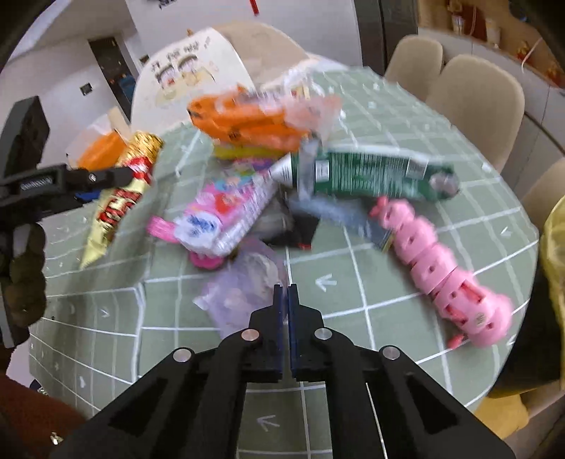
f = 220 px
From this vantage point, how far off is the pink packet at (226, 212) in mm?
172
Which is nearest the camera out of the pink caterpillar toy at (445, 268) and the green pouch at (367, 173)?
pink caterpillar toy
How far does the pale purple pouch at (240, 290) lie from the point of view of this shot in mm?
161
